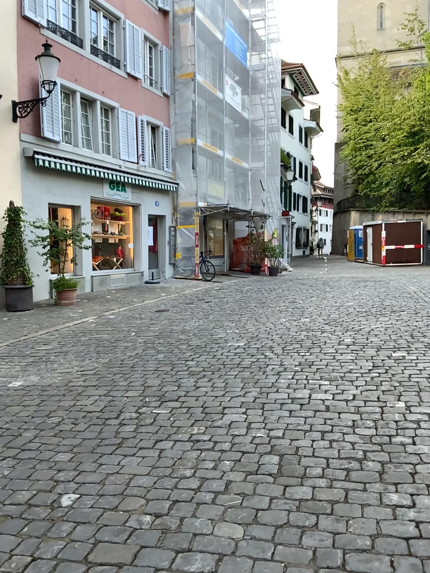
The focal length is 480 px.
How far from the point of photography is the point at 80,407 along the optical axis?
406 centimetres

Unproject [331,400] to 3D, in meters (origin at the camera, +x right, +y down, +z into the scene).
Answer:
(0.91, 0.92, 3.77)

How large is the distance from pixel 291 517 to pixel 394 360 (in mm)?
2852

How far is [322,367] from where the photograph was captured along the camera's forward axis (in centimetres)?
470

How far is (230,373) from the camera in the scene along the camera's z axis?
15.4ft

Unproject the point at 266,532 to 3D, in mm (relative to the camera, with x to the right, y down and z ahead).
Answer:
(231, 1131, 2174)

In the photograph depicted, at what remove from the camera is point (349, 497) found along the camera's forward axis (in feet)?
7.91

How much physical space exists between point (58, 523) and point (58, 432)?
1.24 meters

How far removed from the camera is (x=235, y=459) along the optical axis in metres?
2.92

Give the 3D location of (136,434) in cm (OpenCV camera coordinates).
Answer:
(-56, 106, 339)

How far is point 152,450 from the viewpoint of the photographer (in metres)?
3.12

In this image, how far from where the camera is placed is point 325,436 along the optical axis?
10.3 ft

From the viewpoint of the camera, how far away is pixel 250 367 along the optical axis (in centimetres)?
488

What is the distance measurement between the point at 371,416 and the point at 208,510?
1.54 m

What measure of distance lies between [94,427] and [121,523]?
1340 mm

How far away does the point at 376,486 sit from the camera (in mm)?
2498
